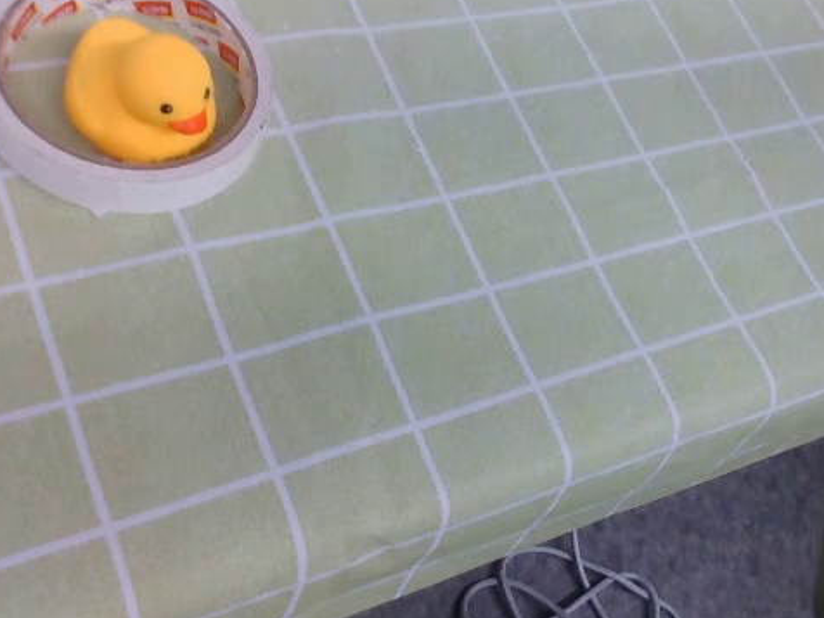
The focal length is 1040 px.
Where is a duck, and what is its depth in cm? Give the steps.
Location: (137, 87)
Opposite edges: (68, 70), (216, 121)
Apparent size = √((216 − 68)² + (121 − 70)²) = 157 px
Real size ≈ 4.8 cm
Distance from the camera = focal length × real size ÷ apparent size = 1040 × 4.8 ÷ 157 = 31.8 cm
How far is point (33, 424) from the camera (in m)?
0.295
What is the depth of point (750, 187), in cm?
44.5
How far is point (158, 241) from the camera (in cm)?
33.5
